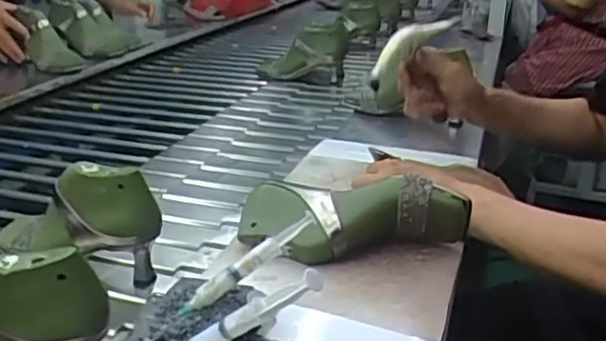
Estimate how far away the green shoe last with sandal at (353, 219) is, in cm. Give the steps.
Edge pixels: (238, 224), (469, 216)
Real size ≈ 25.0 cm
Apparent size = √((469 − 238)² + (224 − 216)²) = 231 px
Focal length ≈ 650 px
Distance from the camera = focal length × real size / apparent size = 650 × 25.0 / 231 = 70.3 cm
